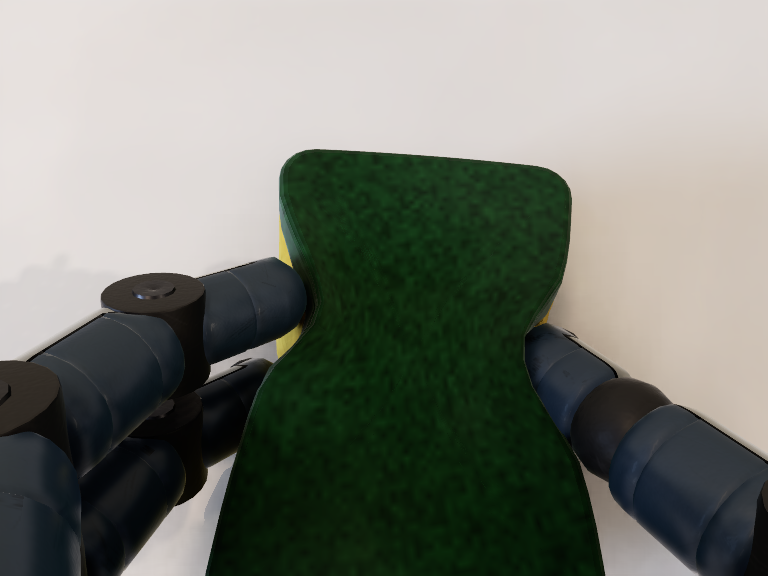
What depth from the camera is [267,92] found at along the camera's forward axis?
0.667 feet

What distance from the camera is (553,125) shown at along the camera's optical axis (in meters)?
0.201

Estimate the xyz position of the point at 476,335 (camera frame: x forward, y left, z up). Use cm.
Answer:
(11.7, -1.7, -0.9)

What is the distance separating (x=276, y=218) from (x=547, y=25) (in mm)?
122

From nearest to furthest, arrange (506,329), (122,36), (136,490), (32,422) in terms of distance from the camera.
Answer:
(32,422) < (136,490) < (506,329) < (122,36)

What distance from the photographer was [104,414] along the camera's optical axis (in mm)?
80

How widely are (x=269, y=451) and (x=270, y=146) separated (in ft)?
0.375

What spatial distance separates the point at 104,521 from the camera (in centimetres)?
8.8

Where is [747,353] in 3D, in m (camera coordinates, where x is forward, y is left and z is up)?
(0.168, -0.099, -0.018)

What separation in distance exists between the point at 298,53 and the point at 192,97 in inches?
1.54

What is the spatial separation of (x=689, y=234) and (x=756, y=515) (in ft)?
0.403

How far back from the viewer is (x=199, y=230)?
180mm

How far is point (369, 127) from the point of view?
198mm

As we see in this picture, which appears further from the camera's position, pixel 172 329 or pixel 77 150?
pixel 77 150

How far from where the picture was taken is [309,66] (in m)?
0.209

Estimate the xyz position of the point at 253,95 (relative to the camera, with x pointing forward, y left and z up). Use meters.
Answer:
(0.203, 0.043, 0.063)

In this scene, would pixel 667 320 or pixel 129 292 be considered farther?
pixel 667 320

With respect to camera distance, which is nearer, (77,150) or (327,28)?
(77,150)

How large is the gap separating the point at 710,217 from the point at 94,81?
0.200 m

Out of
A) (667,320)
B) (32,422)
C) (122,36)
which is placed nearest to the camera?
(32,422)

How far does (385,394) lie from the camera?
0.112m

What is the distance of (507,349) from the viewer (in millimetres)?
115

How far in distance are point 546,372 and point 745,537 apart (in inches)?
1.61
